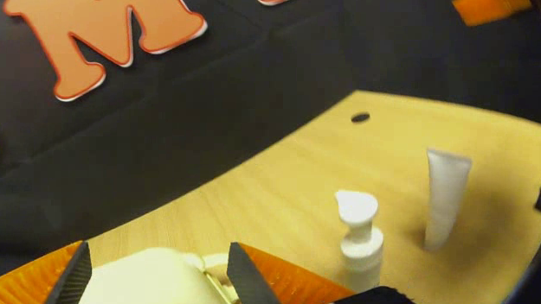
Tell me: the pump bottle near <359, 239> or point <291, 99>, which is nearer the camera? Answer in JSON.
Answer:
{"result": "pump bottle near <359, 239>"}
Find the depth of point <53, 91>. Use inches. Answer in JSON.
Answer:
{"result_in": 17.2}
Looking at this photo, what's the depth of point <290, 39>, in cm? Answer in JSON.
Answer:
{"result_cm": 69.5}
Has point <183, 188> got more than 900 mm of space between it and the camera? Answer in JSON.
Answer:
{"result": false}
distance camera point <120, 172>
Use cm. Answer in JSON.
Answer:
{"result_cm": 60.7}
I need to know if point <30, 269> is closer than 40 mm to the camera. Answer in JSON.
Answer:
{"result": false}
